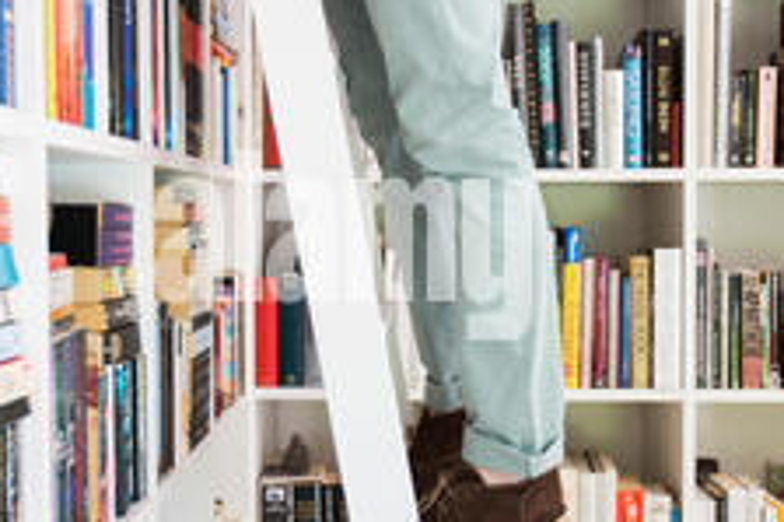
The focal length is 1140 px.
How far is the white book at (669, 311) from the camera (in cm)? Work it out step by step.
Endpoints: (667, 248), (666, 391)
Physical size ~ 24.8 cm
Size in pixels = sqrt((667 - 666)**2 + (391 - 248)**2) = 143 px
Depth = focal length * physical size / size in pixels = 1140 * 24.8 / 143 = 197.7 cm
